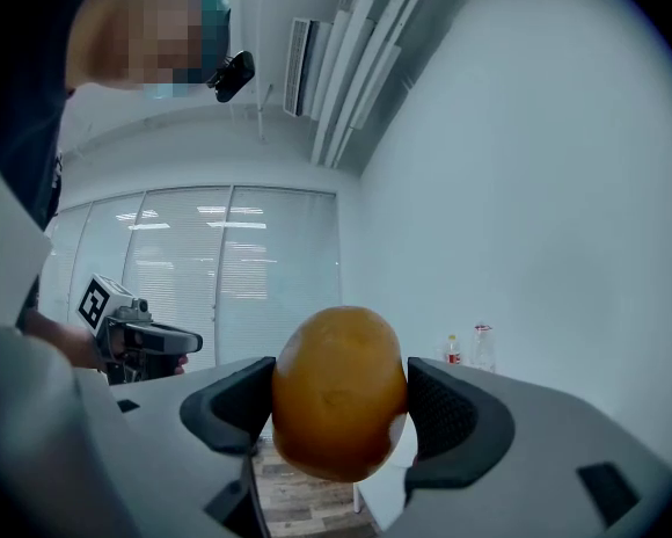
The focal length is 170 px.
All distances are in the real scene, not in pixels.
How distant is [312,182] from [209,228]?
1.23 metres

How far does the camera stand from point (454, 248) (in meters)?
0.75

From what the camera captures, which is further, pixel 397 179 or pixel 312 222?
pixel 312 222

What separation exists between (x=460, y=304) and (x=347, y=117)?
71.57 inches

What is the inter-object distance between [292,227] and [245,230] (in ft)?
1.57

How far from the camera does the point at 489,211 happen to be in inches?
22.07

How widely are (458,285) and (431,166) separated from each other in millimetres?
725

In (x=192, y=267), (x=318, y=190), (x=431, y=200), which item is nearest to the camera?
(x=431, y=200)

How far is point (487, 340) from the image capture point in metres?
0.53

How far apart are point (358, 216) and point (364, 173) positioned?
561mm

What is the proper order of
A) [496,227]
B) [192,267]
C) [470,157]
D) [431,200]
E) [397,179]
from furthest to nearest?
[192,267], [397,179], [431,200], [470,157], [496,227]

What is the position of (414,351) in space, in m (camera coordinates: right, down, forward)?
(0.490, 0.524, 0.980)

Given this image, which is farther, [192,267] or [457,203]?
[192,267]

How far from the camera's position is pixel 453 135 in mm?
699

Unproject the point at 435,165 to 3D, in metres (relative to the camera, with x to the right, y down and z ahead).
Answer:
(0.580, -0.620, 0.862)

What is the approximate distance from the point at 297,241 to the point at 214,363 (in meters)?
1.38

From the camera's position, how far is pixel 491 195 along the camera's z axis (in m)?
0.54

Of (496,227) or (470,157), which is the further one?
(470,157)

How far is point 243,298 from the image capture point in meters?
1.48

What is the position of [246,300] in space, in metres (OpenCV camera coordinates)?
(-0.812, 0.285, 1.479)

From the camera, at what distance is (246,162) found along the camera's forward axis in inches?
70.62

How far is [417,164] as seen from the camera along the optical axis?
39.95 inches

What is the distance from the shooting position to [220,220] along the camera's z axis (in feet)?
5.18
